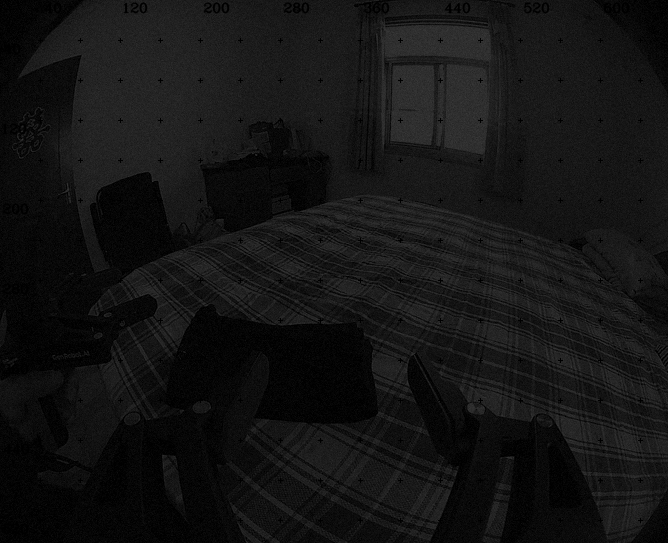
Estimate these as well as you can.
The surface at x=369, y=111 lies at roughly 196.6 cm from the camera.
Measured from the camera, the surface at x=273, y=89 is 214.1 cm away.
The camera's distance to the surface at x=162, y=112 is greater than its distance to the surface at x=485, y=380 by 106.6 cm.
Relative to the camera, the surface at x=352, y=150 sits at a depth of 221.1 cm.
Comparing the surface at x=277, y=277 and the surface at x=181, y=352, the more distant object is the surface at x=277, y=277.
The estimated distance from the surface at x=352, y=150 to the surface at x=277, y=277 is 209.5 cm.
